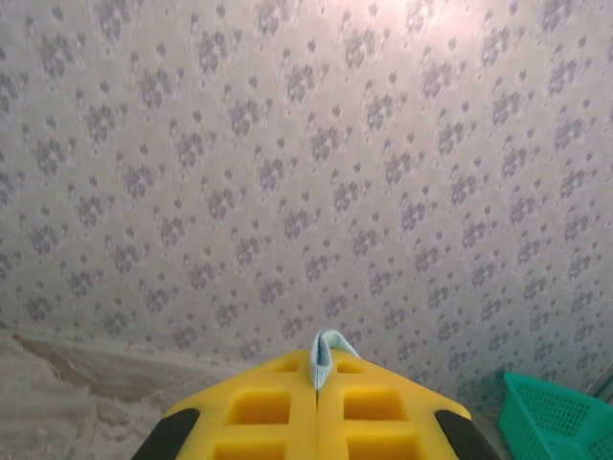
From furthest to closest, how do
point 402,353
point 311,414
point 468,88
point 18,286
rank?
point 402,353 > point 18,286 > point 468,88 > point 311,414

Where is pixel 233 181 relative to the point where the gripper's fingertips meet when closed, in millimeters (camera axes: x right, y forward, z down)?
(-113, 444, -105)

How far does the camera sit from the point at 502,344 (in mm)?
739

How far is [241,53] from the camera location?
46.7 cm

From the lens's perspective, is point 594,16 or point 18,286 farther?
point 18,286

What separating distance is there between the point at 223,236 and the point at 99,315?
0.253 m

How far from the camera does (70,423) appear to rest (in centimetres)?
49.0

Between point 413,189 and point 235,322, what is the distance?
36.8 cm

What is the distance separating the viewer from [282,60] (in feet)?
1.561

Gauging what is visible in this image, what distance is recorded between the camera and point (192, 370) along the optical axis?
63.1 centimetres

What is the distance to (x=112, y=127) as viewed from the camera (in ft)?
1.601

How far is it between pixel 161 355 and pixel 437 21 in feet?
2.152

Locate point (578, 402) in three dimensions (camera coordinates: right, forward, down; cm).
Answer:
(55.2, 76.5, 35.3)

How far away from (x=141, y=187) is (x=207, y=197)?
0.301ft

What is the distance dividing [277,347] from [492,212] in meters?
0.435

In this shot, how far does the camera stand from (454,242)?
623 millimetres

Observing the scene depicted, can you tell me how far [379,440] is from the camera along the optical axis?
5.9 centimetres

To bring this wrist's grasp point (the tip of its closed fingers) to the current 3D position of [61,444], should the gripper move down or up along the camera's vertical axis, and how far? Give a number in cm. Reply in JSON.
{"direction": "down", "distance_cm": 23.2}

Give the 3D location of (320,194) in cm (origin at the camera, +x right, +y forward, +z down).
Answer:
(1.4, 56.0, -5.4)

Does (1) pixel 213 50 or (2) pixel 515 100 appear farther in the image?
(2) pixel 515 100

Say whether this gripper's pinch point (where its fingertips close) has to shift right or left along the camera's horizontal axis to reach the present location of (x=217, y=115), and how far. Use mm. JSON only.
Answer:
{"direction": "left", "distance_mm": 125}

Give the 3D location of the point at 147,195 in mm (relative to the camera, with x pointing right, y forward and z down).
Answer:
(-232, 533, -49)

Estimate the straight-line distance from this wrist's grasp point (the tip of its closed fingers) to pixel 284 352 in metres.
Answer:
0.623

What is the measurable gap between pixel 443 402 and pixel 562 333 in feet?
2.793

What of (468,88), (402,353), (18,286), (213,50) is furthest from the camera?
(402,353)

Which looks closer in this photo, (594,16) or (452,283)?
(594,16)

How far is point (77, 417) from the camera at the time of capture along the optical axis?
1.637 ft
